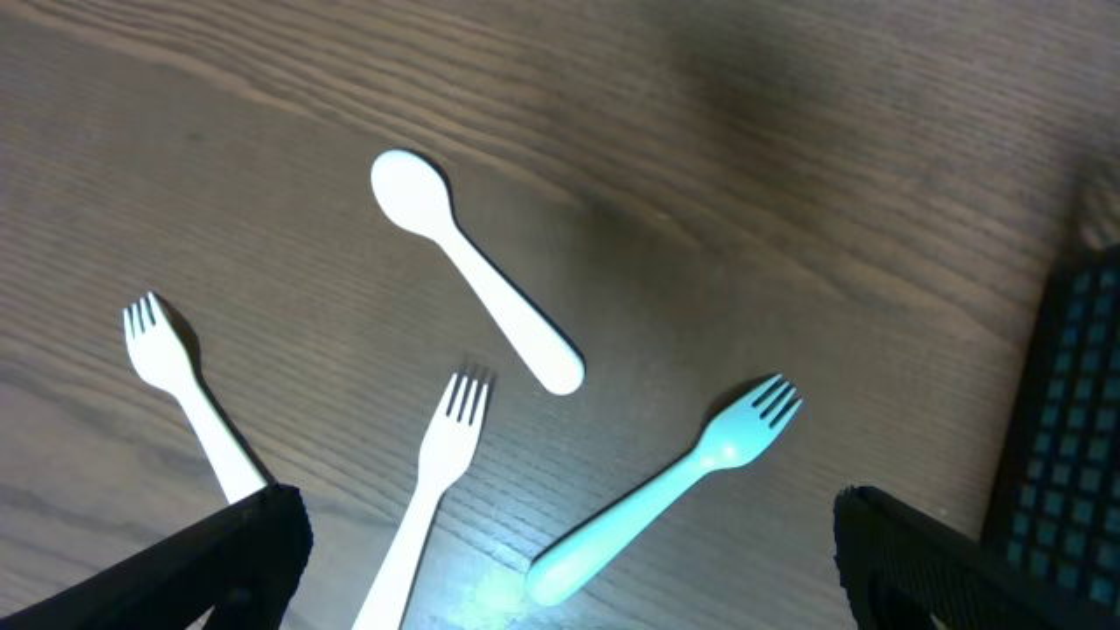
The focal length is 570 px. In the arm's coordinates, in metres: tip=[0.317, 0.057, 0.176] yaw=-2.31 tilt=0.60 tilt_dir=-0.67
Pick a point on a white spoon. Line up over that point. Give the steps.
White spoon: at (410, 189)
Going straight down, the gripper lands at: (579, 437)
Error right in the image: about -0.089 m
Error up in the image: about 0.126 m
Image right, in the arm's axes = (cos(yaw), sin(yaw)) = (cos(-2.31), sin(-2.31)) = (-0.674, -0.739)
Image up, in the arm's axes = (-sin(yaw), cos(yaw)) = (0.739, -0.674)
Move = error right * image right + error up * image up = -0.089 * (-0.674, -0.739) + 0.126 * (0.739, -0.674) = (0.153, -0.019) m
New position = tip + move = (0.317, 0.057) + (0.153, -0.019) = (0.470, 0.038) m
Distance to move = sqrt(0.153^2 + (-0.019)^2) = 0.154 m
Already lined up (within 0.02 m)? 0.154 >= 0.02, so no
